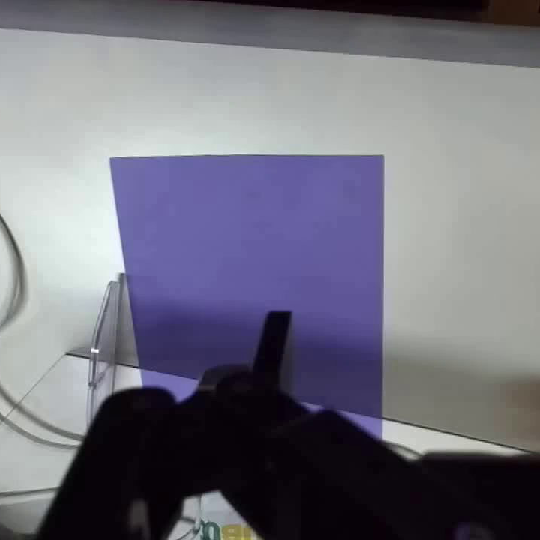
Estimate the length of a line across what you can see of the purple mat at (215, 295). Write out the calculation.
Real size ≈ 26.1 cm
Endpoints: (126, 295), (382, 295)
Apparent size = 382 - 126 = 256 px
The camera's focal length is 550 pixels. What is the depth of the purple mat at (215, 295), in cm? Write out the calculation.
Distance from the camera = focal length × real size / apparent size = 550 × 26.1 / 256 = 56.1 cm
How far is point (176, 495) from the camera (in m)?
0.112
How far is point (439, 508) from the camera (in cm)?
7.4
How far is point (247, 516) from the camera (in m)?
0.111
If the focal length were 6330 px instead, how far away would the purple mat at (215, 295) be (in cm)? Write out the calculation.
Distance from the camera = focal length × real size / apparent size = 6330 × 26.1 / 256 = 645.4 cm
